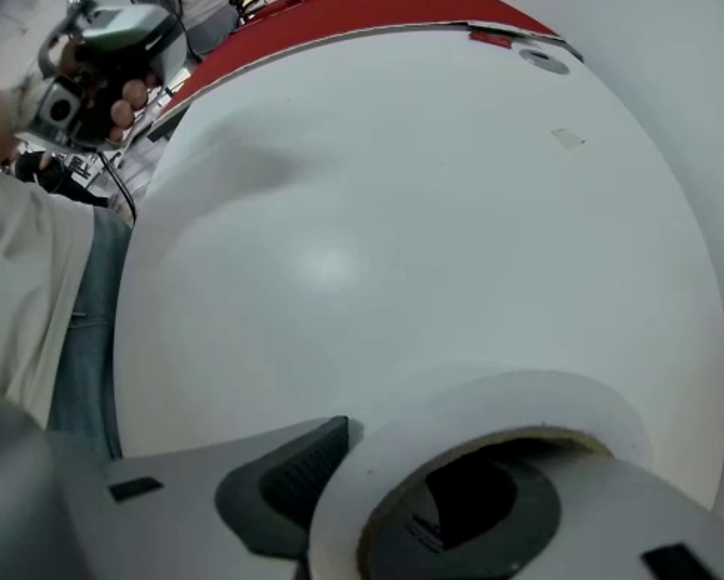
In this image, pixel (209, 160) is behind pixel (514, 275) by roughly 3 in.
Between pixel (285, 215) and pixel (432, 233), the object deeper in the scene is pixel (285, 215).
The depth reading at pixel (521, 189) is 5 in.
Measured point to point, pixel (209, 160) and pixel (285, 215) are 5 in apart.
